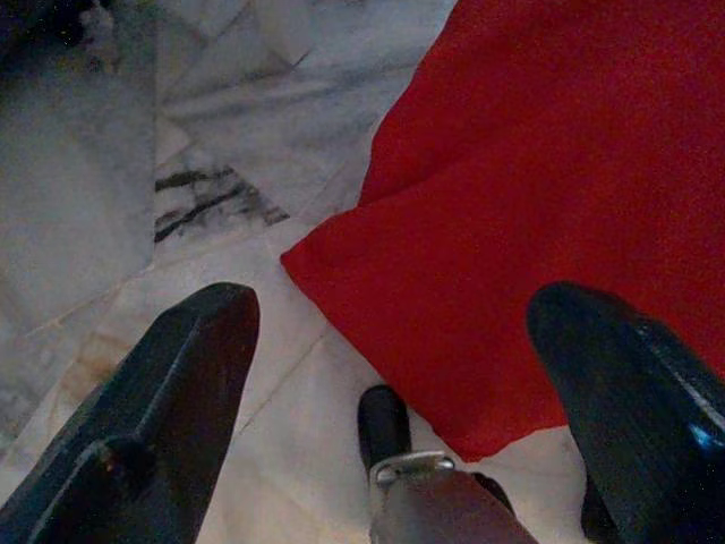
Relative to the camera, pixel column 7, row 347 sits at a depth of 660 mm.
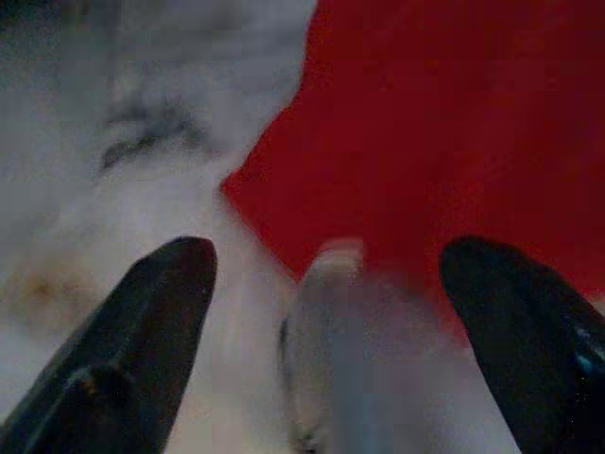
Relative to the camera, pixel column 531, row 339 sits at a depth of 66 mm.
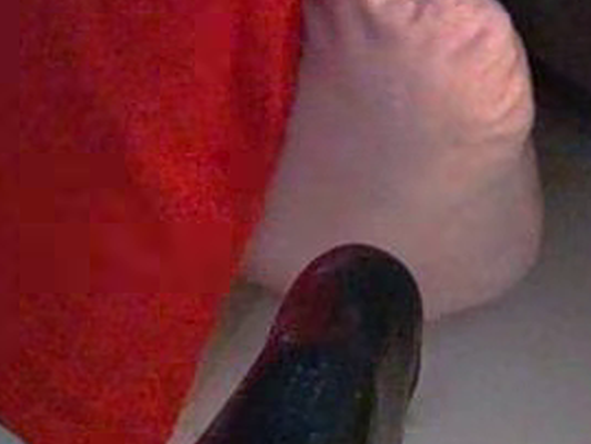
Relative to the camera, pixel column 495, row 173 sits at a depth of 395 mm.
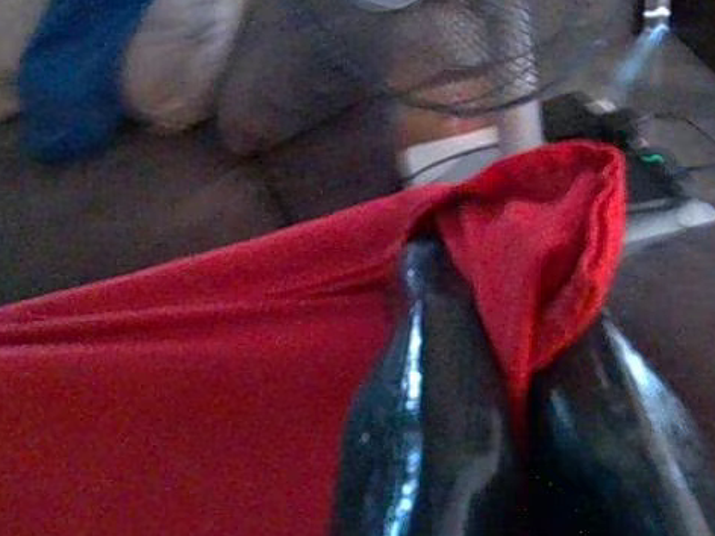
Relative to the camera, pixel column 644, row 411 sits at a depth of 55 mm.
